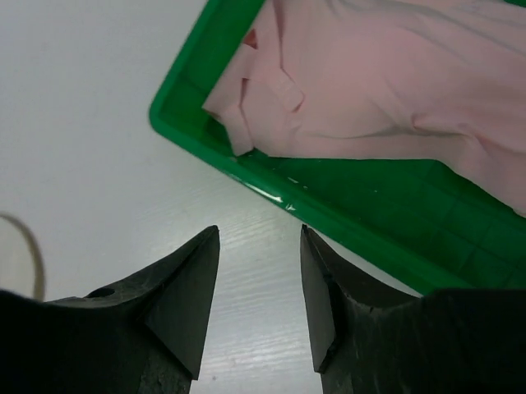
How close are the fingertips to the green tray near column 421, row 222, distance-wise? Reply in plain English.

Around 6.1 in, I'd say.

Would the gripper have to move left or right to meet the fabric near column 329, row 78? Reply in plain English.

Right, that's it.

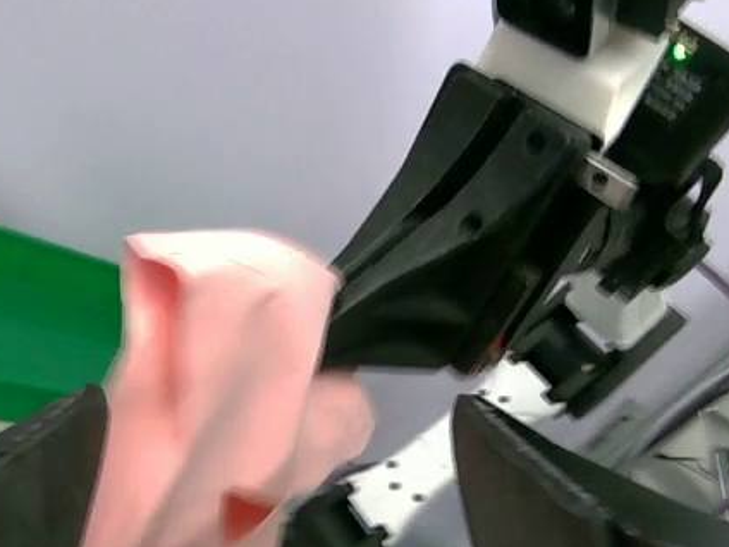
How close are the fingertips to the fabric near column 231, row 427, distance-wise? Reply in plain English.

Around 1.2 in, I'd say.

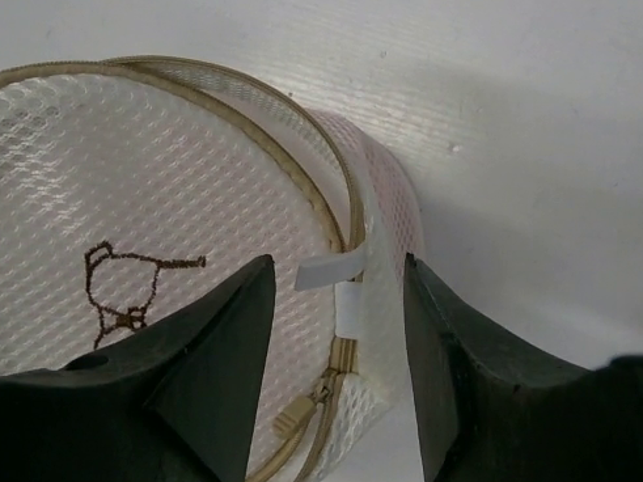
How close are the fingertips to the bag near column 101, row 191, distance-wise? Reply in plain English.

Around 3.3 in, I'd say.

